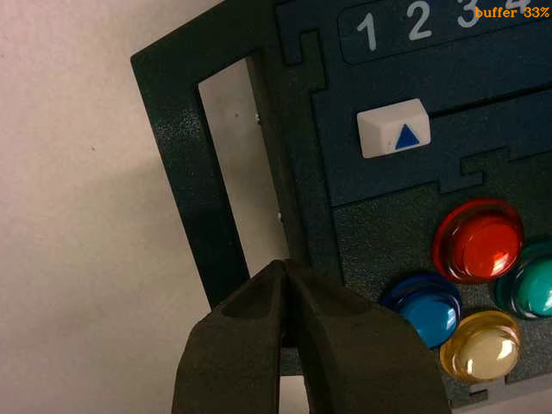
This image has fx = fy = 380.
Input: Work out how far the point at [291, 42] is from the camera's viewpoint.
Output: approx. 103 mm
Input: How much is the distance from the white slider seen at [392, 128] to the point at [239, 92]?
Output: approx. 111 mm
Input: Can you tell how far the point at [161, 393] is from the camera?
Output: approx. 245 mm
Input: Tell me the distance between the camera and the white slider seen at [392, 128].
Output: approx. 108 mm
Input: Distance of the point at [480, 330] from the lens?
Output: approx. 143 mm
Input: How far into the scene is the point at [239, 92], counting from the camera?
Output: approx. 198 mm
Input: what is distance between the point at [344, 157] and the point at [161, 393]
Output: approx. 214 mm
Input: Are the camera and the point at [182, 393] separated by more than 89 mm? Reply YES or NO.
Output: NO
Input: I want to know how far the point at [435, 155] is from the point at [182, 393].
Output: approx. 100 mm
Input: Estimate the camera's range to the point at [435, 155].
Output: approx. 121 mm
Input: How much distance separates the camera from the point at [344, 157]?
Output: approx. 117 mm
